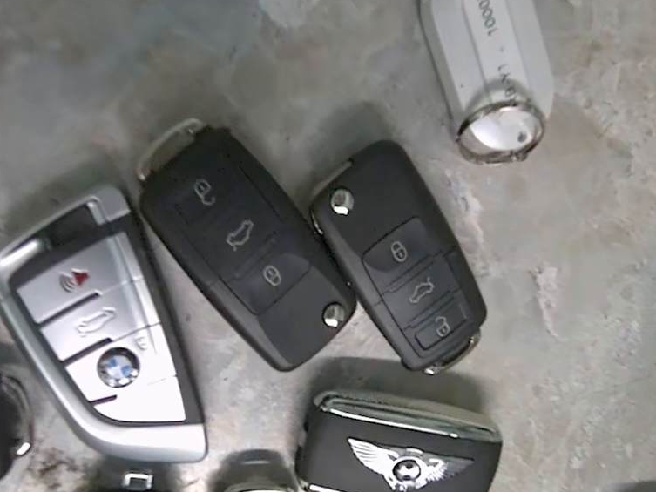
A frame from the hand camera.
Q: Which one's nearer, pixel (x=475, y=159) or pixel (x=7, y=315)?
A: The nearer one is pixel (x=7, y=315).
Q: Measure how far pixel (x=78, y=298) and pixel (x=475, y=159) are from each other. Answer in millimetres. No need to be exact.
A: Around 122mm.
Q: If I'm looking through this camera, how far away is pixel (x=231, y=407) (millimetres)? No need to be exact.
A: 183mm from the camera.
